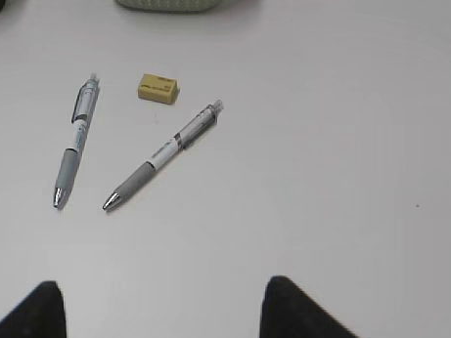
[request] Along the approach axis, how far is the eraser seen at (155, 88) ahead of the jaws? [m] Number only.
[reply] 0.343
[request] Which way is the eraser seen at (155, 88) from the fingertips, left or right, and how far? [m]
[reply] 0.002 left
